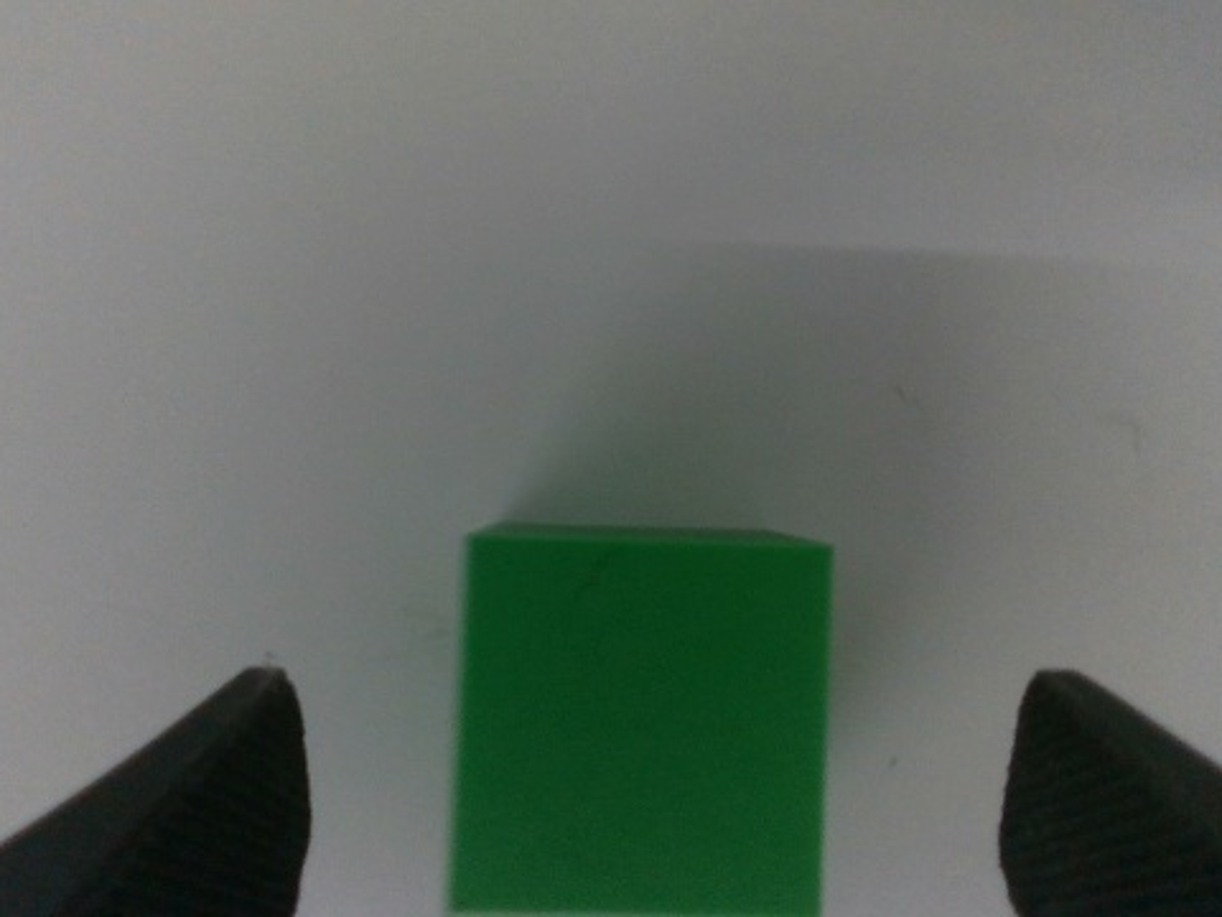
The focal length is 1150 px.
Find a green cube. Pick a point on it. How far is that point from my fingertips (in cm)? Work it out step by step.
Where the fingertips would meet: pixel (655, 763), depth ≈ 11.9 cm
Green cube: pixel (645, 719), depth ≈ 15.4 cm
Forward = object depth − fingertip depth = 15.4 − 11.9 = 3.5 cm
Right of the fingertips ≈ 0.1 cm
Down from the fingertips ≈ 0.4 cm
Distance = √(forward² + right² + down²) = √(3.5² + 0.1² + 0.4²) = 3.5 cm
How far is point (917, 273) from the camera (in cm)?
20.1
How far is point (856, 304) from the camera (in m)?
0.195
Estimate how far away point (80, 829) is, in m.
0.084
